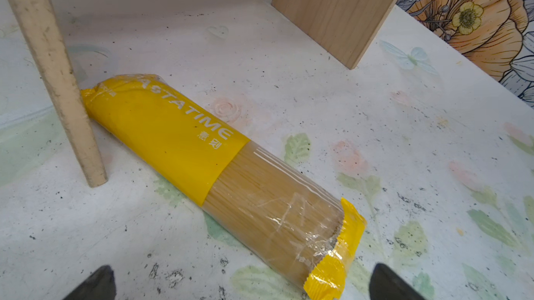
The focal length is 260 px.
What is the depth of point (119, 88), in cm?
24.3
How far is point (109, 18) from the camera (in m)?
0.36
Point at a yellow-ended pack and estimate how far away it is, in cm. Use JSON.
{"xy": [303, 229], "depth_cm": 19.7}
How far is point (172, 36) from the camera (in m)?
0.37
